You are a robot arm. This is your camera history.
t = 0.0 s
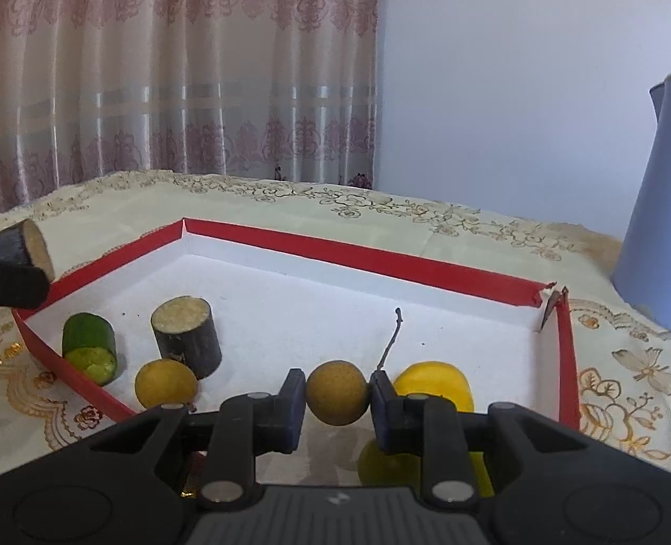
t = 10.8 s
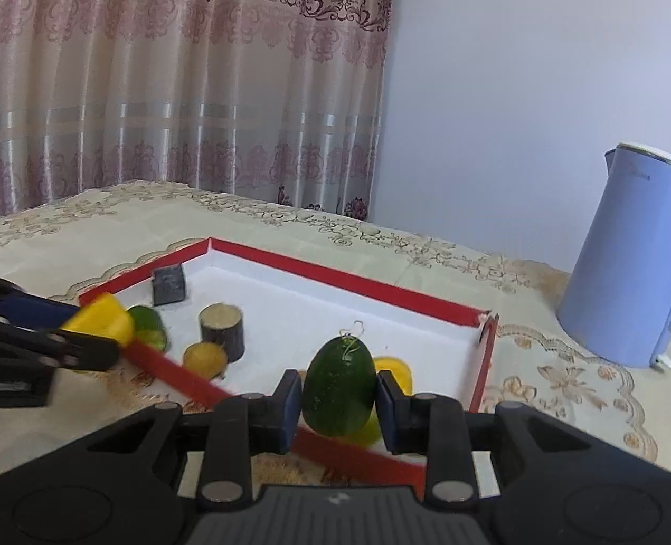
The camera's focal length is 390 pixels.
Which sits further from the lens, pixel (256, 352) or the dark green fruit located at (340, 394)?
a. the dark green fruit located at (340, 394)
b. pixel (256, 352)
b
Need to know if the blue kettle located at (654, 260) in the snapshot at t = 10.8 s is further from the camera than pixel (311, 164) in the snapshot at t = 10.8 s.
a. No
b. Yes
a
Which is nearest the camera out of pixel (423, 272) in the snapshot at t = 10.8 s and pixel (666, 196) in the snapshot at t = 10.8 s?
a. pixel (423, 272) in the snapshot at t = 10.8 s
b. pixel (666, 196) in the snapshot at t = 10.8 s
b
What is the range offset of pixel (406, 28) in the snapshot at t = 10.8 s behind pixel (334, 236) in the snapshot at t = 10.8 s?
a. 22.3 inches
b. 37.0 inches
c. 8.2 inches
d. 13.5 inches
a
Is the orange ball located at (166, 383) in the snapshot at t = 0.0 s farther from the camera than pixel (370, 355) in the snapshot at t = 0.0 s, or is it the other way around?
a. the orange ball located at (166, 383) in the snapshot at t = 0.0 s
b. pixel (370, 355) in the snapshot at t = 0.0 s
b
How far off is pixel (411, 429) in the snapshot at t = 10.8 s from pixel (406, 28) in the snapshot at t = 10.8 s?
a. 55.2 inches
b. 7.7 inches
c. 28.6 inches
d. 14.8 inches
a
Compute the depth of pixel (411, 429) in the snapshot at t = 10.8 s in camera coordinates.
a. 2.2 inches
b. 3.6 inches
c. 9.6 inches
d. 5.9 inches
b
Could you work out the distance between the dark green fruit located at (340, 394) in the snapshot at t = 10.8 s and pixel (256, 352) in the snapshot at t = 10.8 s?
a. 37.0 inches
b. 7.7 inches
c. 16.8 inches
b
